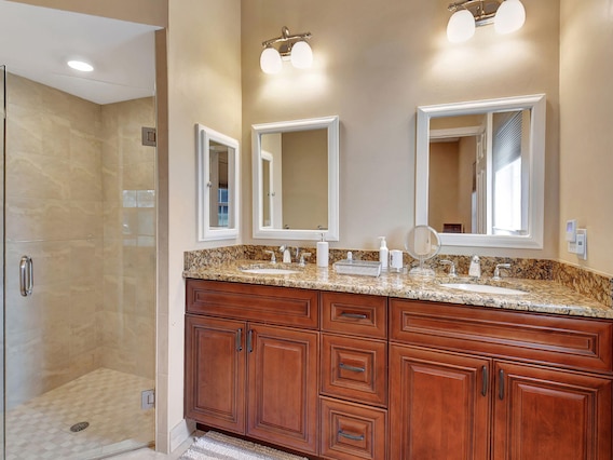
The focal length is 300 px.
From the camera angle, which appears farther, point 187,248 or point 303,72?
point 303,72

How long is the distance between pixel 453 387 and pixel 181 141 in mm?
1760

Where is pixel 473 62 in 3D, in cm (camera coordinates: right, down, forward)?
(95, -95, 170)

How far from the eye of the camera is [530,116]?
1594 mm

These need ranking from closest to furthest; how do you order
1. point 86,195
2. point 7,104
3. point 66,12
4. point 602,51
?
point 602,51
point 66,12
point 7,104
point 86,195

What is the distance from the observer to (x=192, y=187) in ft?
5.79

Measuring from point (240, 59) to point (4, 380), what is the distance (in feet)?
8.28

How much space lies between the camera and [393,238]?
1865 mm

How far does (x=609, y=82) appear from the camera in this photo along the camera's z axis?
111 cm

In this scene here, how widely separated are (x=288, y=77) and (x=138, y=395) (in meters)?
2.32

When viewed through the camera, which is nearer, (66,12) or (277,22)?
(66,12)

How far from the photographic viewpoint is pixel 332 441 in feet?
4.62

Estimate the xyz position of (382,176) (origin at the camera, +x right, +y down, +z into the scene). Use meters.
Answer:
(0.48, -0.33, 1.89)

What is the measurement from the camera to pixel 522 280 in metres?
1.58

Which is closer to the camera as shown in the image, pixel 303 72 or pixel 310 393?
pixel 310 393

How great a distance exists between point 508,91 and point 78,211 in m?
2.94

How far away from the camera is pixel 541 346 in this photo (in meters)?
1.11

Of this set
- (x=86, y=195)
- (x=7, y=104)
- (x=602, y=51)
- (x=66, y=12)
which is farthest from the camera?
(x=86, y=195)

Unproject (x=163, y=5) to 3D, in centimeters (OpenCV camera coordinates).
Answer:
(-73, -115, 156)

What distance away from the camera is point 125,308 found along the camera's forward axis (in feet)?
7.49

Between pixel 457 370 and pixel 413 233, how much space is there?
2.65ft

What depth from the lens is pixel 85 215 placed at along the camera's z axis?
90.7 inches

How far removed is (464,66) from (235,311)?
6.13ft
